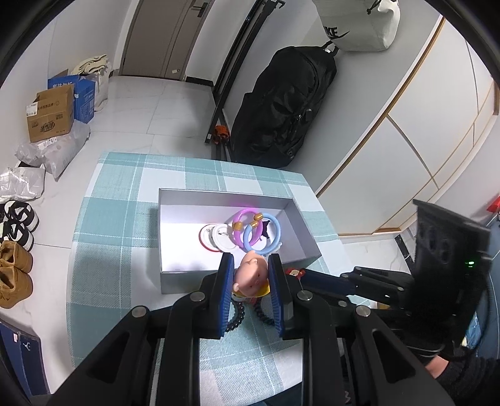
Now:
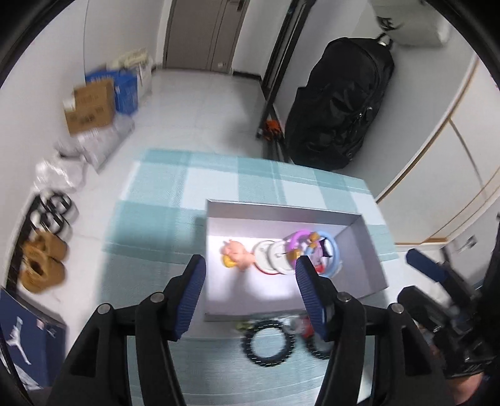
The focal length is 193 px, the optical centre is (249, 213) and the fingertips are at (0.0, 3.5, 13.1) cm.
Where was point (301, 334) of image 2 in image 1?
[248, 301]
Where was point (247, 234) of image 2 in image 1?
[193, 218]
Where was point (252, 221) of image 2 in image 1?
[198, 207]
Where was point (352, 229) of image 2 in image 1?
[286, 212]
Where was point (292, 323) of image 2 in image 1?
[237, 290]
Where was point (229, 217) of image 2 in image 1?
[178, 204]
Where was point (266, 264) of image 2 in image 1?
[211, 243]
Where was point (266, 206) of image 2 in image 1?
[209, 193]
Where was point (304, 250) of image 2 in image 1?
[243, 229]
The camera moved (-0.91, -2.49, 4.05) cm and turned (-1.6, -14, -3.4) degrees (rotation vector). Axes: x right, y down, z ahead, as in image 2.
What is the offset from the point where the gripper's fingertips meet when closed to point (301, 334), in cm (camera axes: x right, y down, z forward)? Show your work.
Same point in image 1: (248, 301)
Lens distortion: too large to triangulate
Depth ≈ 15.7 cm
Right of the camera ≈ 5.1 cm
Down from the camera ≈ 11.9 cm
From the fingertips = (right, down, depth) - fingertips = (5.1, 11.9, 15.7) - (0.0, 3.5, 13.1) = (5.1, 8.4, 2.6) cm
Between the fingers? no
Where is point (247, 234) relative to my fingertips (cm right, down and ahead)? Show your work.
Same point in image 1: (193, 218)
Lens distortion: small
Corrected for the turn = (193, 218) rotated by (1.6, 14, 3.4) degrees = (242, 211)
Disparity in y = 211 - 234 = -23 px
Pixels from centre = 211 - 213 = -2 px
Depth = (focal length * move down - pixels from centre * move ahead) / disparity = (193 * (-2.49) - (-2) * 4.05) / (-23) = (-480.57 - (-8.1)) / (-23) = -472.47 / (-23) = 20.5 cm
Right of the camera = (x - centre x) * depth / focal length = (247 - 249) * 20.5 / 193 = -0.2 cm
Down from the camera = (y - centre y) * depth / focal length = (234 - 213) * 20.5 / 193 = 2.2 cm
From the fingertips = (right, down, depth) - fingertips = (-0.2, 2.2, 20.5) - (0.0, 3.5, 13.1) = (-0.2, -1.3, 7.4) cm
Between the fingers? no
